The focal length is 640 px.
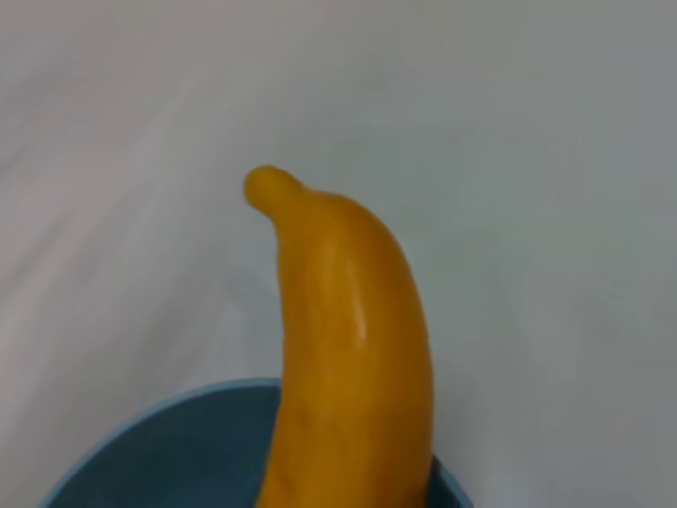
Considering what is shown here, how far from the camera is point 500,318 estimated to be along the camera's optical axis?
10.86 inches

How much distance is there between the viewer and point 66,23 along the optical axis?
494 mm

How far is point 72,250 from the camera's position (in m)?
0.363

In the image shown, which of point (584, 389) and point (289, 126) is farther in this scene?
point (289, 126)

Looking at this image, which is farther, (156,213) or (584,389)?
(156,213)

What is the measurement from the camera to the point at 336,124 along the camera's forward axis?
0.364 m

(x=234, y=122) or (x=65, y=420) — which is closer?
(x=65, y=420)

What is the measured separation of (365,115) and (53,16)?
0.300m

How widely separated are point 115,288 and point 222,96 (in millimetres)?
139

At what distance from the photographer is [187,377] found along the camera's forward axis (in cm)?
29.9

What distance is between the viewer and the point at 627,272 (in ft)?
0.896

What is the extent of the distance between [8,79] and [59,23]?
0.061 m

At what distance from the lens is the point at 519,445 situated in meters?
0.247

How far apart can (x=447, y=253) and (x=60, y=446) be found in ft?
0.655

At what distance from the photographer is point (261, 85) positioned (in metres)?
0.398

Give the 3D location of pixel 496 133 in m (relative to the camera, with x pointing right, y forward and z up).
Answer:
(0.078, 0.331, 0.063)

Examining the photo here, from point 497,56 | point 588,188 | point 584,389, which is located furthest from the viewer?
point 497,56

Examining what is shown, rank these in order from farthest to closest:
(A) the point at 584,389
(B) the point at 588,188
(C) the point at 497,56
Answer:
1. (C) the point at 497,56
2. (B) the point at 588,188
3. (A) the point at 584,389

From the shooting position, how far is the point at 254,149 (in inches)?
14.54

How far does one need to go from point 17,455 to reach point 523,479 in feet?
0.745

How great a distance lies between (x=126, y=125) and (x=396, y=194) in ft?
0.631

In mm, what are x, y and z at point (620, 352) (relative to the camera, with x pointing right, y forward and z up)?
(109, 256, -39)

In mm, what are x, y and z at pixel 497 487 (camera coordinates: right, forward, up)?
(57, 241, -86)
